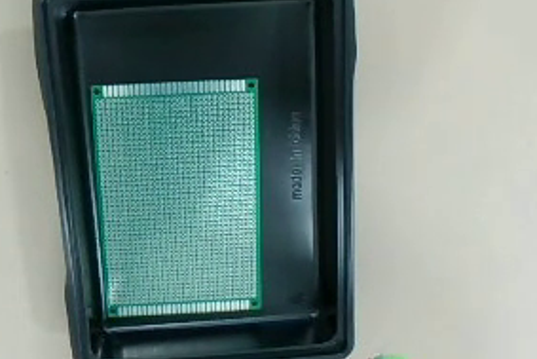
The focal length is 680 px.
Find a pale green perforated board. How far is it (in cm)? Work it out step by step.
Position in the image: (177, 145)
Opposite edges: (174, 83), (182, 313)
Apparent size = √((182 - 174)² + (313 - 83)²) = 230 px
Physical size ≈ 11.7 cm
Depth = focal length · physical size / apparent size = 680 · 11.7 / 230 = 34.6 cm
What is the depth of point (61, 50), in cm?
29.1
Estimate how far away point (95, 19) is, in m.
0.308
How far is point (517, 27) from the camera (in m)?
0.323
